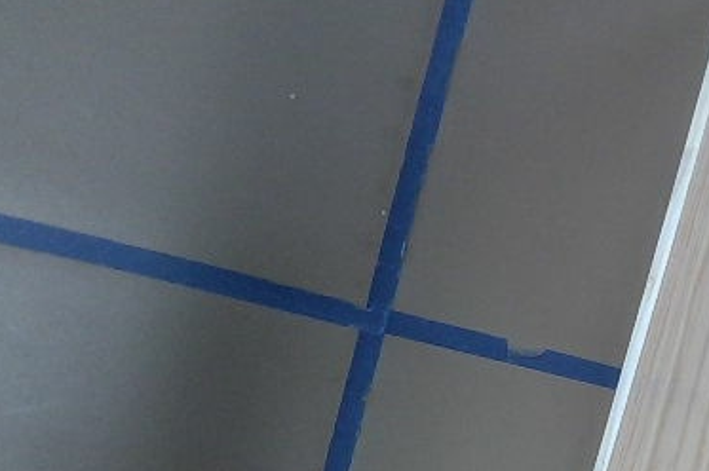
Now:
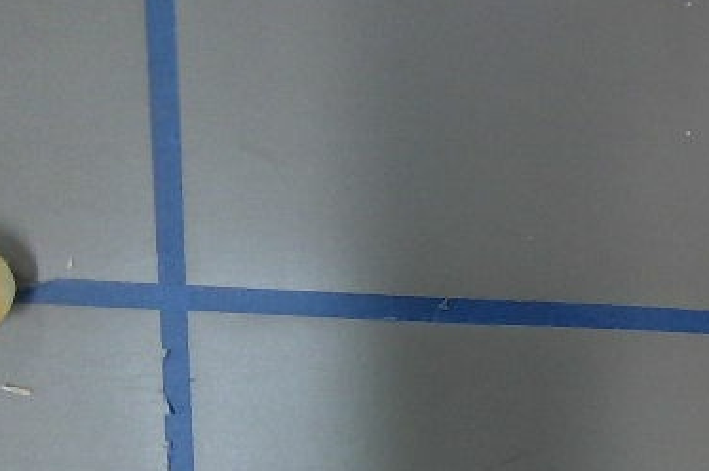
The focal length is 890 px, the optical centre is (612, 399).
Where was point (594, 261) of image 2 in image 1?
[165, 206]
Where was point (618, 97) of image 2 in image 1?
[218, 39]
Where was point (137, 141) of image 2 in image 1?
out of view
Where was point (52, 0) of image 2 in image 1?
out of view
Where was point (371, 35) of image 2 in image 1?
out of view
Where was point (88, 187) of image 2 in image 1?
out of view
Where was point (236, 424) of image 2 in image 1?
out of view
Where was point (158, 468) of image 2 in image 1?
out of view
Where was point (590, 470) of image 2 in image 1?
[130, 434]
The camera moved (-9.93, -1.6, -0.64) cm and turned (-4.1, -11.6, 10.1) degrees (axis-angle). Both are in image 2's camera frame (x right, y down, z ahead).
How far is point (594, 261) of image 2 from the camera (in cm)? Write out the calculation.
In image 1: (165, 206)
Lens distortion: small
With the camera's turn undone = (165, 206) rotated by (4.1, 11.6, -10.1) degrees = (337, 218)
Parallax in x = 337 - 594 = -257 px
Pixels from centre = 337 - 612 = -275 px
Depth = (focal length × move right - pixels from centre × move ahead) / parallax = (890 × (-9.93) - (-275) × (-0.64)) / (-257) = (-8837.7 - 176) / (-257) = -9013.7 / (-257) = 35.1 cm
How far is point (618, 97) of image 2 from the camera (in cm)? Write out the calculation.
In image 1: (218, 39)
Lens distortion: small
With the camera's turn undone = (218, 39) rotated by (4.1, 11.6, -10.1) degrees = (351, 49)
Parallax in x = 351 - 618 = -267 px
Pixels from centre = 351 - 612 = -261 px
Depth = (focal length × move right - pixels from centre × move ahead) / parallax = (890 × (-9.93) - (-261) × (-0.64)) / (-267) = (-8837.7 - 167.04) / (-267) = -9004.74 / (-267) = 33.7 cm
